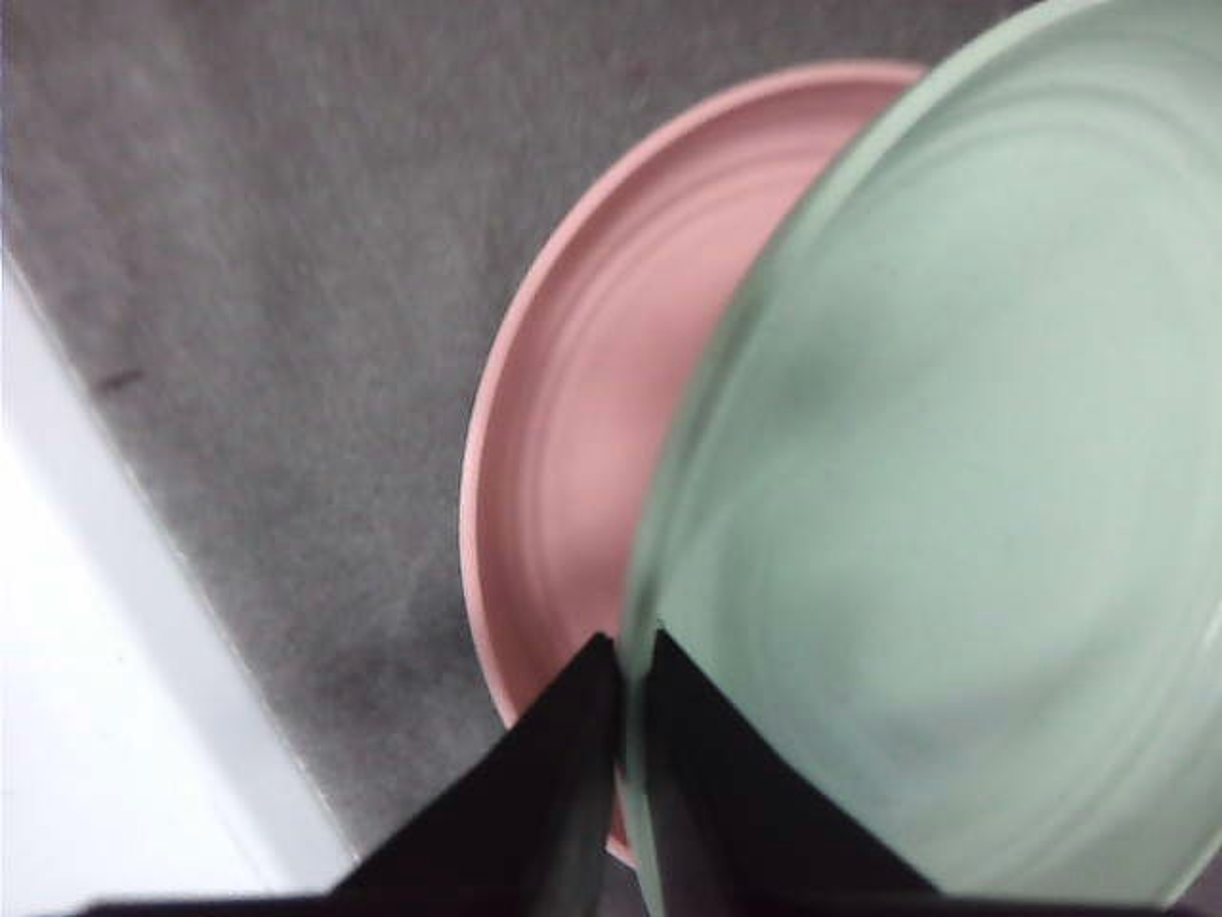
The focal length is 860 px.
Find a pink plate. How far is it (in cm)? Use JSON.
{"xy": [564, 421], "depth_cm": 21.3}
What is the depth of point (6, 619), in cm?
18.2
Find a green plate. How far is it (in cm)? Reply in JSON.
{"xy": [953, 480], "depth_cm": 15.2}
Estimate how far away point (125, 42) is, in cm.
18.3
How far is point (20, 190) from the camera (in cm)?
17.9
